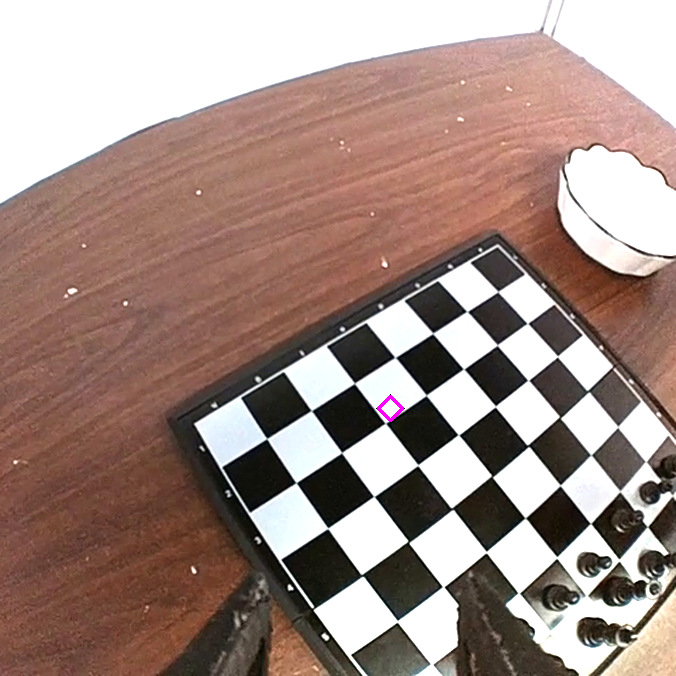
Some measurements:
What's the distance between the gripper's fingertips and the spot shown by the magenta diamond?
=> around 7.5 in
